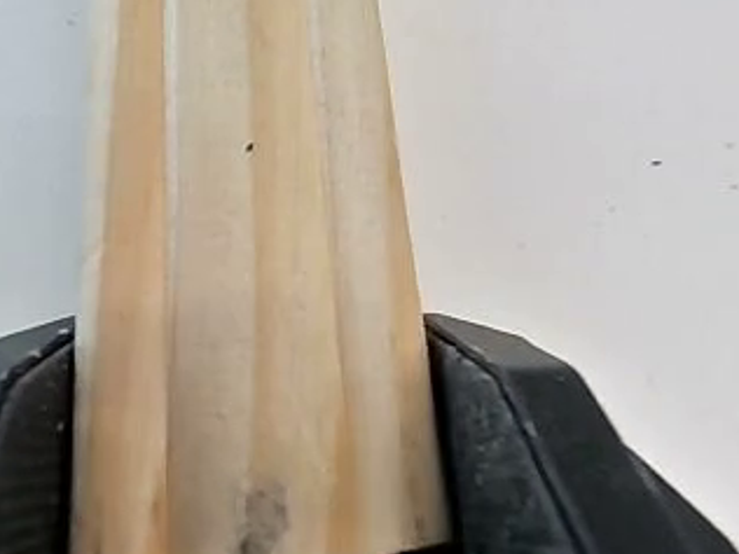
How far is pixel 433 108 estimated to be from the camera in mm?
121

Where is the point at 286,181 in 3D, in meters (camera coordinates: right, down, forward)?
(-0.010, -0.012, 0.088)

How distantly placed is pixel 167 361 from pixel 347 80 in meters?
0.045

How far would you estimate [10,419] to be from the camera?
0.209 feet

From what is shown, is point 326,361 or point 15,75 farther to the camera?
point 15,75

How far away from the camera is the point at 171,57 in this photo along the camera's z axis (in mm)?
90

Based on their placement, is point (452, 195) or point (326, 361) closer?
point (326, 361)

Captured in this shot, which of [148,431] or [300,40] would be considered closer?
[148,431]

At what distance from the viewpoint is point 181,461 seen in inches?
2.94

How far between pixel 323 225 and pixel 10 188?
0.049 metres

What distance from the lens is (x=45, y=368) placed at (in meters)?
0.073

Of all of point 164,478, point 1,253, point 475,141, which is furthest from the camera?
point 475,141

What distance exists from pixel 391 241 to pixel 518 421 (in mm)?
30

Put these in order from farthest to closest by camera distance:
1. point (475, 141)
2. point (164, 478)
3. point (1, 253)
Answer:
point (475, 141) > point (1, 253) > point (164, 478)

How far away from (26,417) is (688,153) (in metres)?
0.112

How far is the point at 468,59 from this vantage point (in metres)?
0.125

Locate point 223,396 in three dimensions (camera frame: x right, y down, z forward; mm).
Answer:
(-16, 13, 77)

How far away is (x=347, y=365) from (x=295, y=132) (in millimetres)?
31

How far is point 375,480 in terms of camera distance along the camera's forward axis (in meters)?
0.080

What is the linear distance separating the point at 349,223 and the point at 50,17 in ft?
0.202

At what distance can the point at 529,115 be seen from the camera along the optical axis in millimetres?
124

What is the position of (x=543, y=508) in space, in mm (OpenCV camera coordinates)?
(14, 20, 63)

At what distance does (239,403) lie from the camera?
78 millimetres
